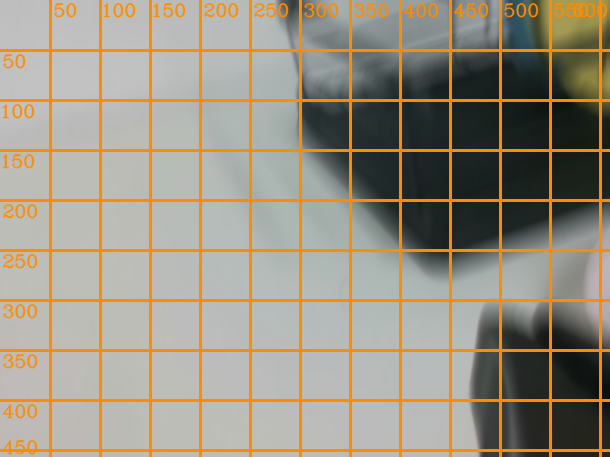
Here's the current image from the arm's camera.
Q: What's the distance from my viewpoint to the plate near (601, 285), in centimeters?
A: 36.7 cm
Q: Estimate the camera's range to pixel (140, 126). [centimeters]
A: 76.3 cm
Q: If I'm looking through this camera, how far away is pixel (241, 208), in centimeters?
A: 54.6 cm
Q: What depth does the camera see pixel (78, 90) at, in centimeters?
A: 73.0 cm
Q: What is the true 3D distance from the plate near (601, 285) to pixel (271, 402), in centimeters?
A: 21.9 cm
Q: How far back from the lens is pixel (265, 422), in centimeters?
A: 33.3 cm
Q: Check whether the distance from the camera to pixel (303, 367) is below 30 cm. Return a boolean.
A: False
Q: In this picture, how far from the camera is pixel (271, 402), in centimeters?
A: 34.4 cm
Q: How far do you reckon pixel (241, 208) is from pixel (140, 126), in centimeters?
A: 29.2 cm
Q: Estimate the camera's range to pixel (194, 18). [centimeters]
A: 71.4 cm
